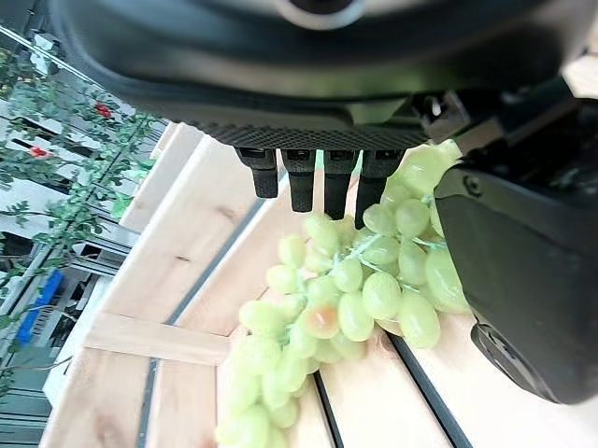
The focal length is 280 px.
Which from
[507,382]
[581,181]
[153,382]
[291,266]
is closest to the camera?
[581,181]

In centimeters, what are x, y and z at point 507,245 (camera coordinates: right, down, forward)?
(4.0, 0.2, 5.8)

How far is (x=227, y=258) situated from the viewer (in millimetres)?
285

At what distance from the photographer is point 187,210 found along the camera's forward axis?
0.847 feet

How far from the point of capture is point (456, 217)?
67mm

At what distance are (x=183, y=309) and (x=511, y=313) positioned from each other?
0.308 m

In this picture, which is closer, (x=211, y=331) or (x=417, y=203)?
(x=417, y=203)

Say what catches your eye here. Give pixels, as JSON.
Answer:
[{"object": "green grapes", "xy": [346, 299]}]

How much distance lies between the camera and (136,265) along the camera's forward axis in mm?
273

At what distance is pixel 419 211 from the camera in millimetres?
140

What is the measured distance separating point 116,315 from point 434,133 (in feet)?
1.063

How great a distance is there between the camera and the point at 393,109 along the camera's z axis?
0.059 meters

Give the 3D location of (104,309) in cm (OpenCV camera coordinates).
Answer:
(-20.2, 7.3, 27.4)

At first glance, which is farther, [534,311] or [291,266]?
[291,266]

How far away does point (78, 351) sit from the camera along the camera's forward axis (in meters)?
0.245

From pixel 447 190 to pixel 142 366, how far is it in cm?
30.5

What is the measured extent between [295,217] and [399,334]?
159mm

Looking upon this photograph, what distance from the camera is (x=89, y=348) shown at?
0.820 feet
